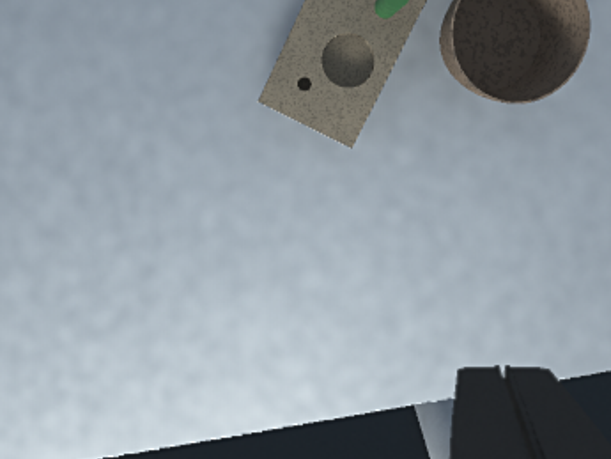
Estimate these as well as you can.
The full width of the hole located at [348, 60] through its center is 1.4 inches.
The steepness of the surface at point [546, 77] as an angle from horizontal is 85°.
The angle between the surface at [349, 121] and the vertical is 90°.
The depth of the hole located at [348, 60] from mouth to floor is 0.6 inches.
